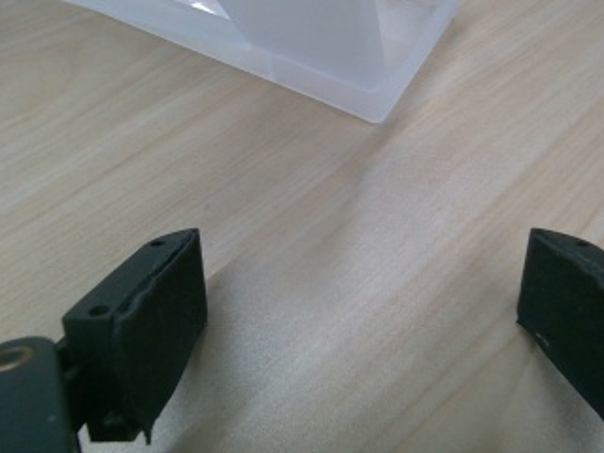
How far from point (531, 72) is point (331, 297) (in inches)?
4.34

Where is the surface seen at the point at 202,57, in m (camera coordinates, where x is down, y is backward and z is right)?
(-0.061, -0.150, -0.036)

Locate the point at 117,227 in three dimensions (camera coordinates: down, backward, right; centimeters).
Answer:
(0.0, -11.8, -5.2)

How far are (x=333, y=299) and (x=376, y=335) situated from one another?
1.4cm

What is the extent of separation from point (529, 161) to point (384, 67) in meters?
0.057

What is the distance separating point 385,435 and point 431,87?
11.0 cm

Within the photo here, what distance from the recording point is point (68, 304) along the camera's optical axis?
0.352 feet

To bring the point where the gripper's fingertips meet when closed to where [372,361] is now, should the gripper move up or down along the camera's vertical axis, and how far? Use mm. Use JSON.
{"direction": "down", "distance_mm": 25}

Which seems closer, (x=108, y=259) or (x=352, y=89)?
(x=108, y=259)

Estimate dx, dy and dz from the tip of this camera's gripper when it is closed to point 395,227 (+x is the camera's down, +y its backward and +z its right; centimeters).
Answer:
(-0.7, -0.1, 1.1)

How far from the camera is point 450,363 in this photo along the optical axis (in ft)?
0.316

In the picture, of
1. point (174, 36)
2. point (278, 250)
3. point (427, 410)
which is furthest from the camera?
point (174, 36)

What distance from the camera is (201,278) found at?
0.296ft

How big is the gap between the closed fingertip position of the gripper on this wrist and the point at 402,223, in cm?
1.6

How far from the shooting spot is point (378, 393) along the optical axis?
0.094 meters

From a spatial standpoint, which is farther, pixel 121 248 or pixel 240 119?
pixel 240 119

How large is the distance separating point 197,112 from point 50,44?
0.226 feet

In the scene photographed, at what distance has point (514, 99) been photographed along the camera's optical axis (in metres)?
0.136

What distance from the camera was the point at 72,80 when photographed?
14.7cm

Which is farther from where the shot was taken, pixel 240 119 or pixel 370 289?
pixel 240 119

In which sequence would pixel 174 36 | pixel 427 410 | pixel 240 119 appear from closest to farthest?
pixel 427 410, pixel 240 119, pixel 174 36

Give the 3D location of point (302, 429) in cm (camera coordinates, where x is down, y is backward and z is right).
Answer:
(4.5, -9.1, 0.0)

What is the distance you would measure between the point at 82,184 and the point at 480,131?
0.410ft

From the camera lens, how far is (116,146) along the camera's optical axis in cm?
13.2

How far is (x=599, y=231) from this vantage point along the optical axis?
0.111 meters

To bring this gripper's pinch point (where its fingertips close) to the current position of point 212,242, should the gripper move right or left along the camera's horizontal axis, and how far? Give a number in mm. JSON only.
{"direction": "left", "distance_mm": 40}

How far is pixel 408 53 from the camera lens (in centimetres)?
14.7
